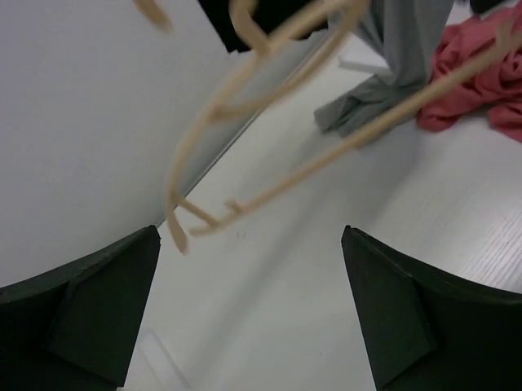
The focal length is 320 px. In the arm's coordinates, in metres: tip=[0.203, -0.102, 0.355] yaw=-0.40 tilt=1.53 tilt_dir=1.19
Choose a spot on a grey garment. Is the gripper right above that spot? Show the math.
Grey garment: pixel (403, 30)
Where the gripper would land: (392, 360)
Gap right in the image: about 0.143 m
Gap up in the image: about 0.385 m
Image right, in the arm's axes = (cos(yaw), sin(yaw)) = (cos(-0.40), sin(-0.40)) = (0.921, -0.389)
Image up, in the arm's axes = (-sin(yaw), cos(yaw)) = (0.389, 0.921)
Move = gap right * image right + gap up * image up = 0.143 * (0.921, -0.389) + 0.385 * (0.389, 0.921) = (0.281, 0.299) m
Goal = tip + move = (0.203, -0.102) + (0.281, 0.299) = (0.484, 0.197) m
Length of the move = sqrt(0.281^2 + 0.299^2) = 0.410 m
Lined up (within 0.02 m)? 0.410 >= 0.02, so no
